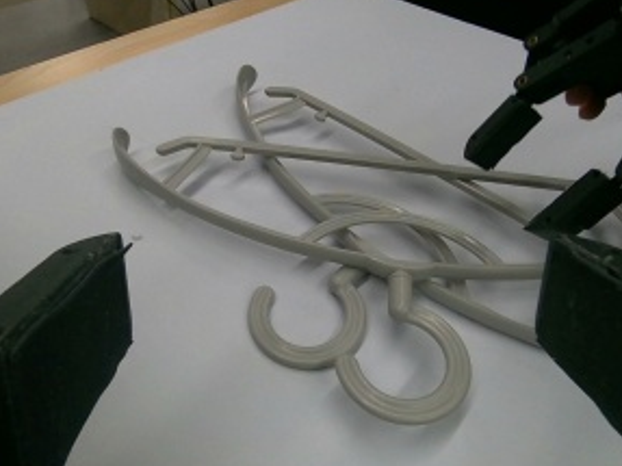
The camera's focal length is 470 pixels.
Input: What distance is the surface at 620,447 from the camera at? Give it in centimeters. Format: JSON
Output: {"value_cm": 23}
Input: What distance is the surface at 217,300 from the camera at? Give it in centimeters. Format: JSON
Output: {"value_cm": 27}
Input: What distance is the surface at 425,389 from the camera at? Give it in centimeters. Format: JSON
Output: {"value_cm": 24}
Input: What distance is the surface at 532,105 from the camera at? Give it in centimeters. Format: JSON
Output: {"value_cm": 25}
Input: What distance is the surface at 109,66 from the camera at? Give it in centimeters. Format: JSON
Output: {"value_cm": 47}
